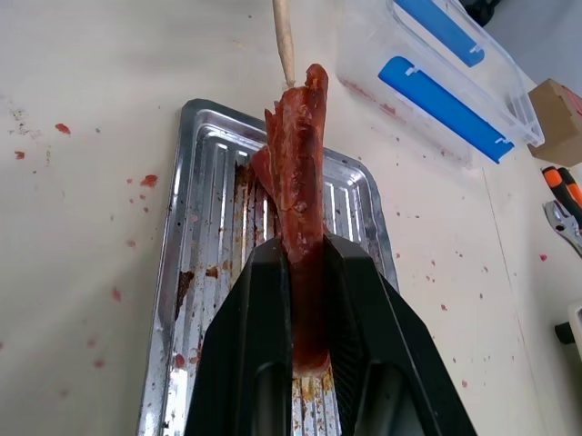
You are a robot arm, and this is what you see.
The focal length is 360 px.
**Checking: how far is pixel x=390, y=309 from my camera right now? Answer in a sentence.**
The camera is 6.6 cm from pixel x=390, y=309.

**distance from pixel x=376, y=81 to the tray at x=173, y=272? Answer in a sentence.**
I'd say 22.9 cm.

**Pixel x=296, y=181 vs pixel x=96, y=250: is the first one nearer the camera? Return a boolean.**
True

